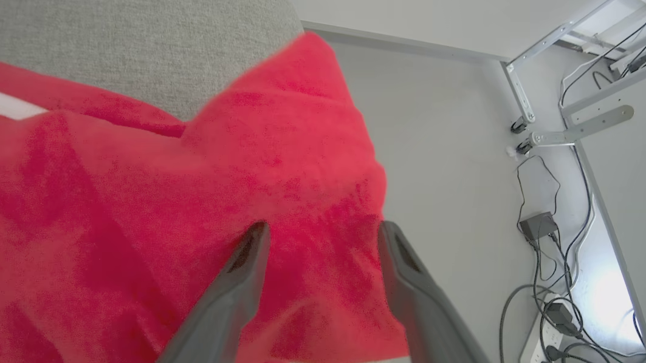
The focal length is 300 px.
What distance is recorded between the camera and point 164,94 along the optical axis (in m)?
0.206

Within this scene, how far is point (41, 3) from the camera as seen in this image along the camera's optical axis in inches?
7.80

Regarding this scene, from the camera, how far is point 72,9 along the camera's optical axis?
0.681 ft

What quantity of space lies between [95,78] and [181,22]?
70mm

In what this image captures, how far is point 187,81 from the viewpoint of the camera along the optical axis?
0.658ft

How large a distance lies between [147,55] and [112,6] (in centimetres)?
5.9

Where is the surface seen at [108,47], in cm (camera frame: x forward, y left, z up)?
(20.8, 15.6, 9.8)

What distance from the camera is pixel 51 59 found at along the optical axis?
18.6 centimetres

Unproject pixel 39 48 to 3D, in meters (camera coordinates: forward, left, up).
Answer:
(0.185, 0.188, 0.088)

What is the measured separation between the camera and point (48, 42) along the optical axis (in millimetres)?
189

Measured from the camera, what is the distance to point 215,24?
0.201m

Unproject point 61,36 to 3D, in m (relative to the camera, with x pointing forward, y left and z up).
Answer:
(0.195, 0.182, 0.101)

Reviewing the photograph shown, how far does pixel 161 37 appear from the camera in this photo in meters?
0.212

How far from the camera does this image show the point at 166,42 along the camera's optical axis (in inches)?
8.27
